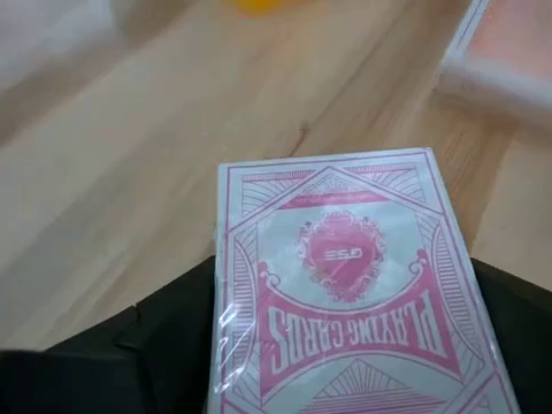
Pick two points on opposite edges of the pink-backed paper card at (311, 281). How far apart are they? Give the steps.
Physical size ≈ 6.3 cm
Edges: (216, 281), (475, 281)
Size in pixels = 475 - 216 = 259 px
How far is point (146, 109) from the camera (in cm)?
16.1
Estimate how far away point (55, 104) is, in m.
0.160
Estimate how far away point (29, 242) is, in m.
0.125
